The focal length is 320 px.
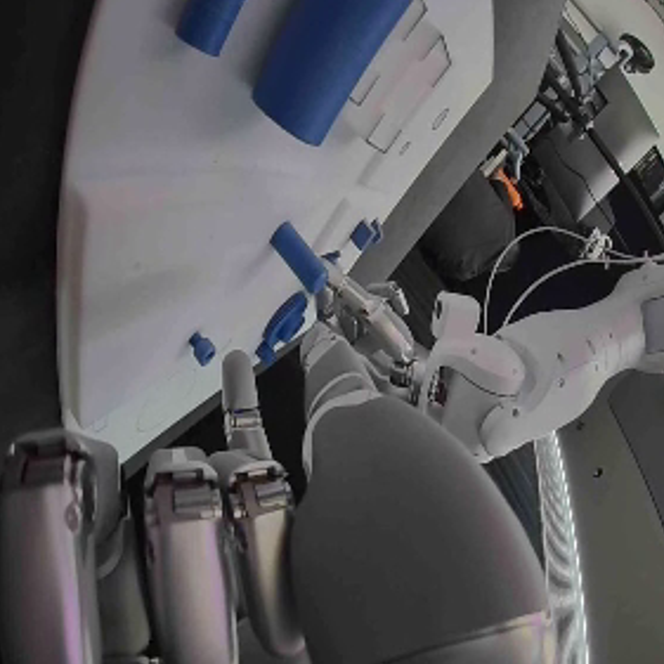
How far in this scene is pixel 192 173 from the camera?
4.60 inches

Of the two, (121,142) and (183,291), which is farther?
(183,291)

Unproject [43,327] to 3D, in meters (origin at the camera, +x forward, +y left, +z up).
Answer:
(0.097, 0.114, 0.008)

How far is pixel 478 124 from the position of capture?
0.44 m

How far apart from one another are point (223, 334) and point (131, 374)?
0.09 m

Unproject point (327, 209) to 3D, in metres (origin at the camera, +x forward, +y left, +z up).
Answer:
(0.249, 0.003, 0.078)

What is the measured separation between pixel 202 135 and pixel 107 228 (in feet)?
0.15

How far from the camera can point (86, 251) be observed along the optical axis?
8.2 centimetres

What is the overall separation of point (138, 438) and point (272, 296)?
0.499 ft

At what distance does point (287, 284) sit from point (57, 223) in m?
0.22

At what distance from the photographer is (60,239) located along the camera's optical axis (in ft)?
0.27

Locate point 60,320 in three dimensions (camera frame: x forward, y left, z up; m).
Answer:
(0.095, 0.102, 0.009)

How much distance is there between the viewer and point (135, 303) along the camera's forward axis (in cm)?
12.0

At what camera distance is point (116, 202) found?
0.09 meters

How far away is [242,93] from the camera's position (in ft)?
0.37

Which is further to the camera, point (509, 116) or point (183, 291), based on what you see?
point (509, 116)

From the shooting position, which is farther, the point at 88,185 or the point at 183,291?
the point at 183,291

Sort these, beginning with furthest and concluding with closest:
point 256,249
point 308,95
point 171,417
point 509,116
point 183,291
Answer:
point 509,116, point 171,417, point 256,249, point 183,291, point 308,95

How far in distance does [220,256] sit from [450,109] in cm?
26.2

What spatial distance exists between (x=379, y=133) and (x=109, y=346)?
0.17 m

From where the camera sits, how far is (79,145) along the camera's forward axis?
0.07 meters

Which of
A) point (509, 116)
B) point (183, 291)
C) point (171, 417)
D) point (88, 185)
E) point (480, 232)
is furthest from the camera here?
point (480, 232)

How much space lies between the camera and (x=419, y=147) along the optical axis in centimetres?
30.0
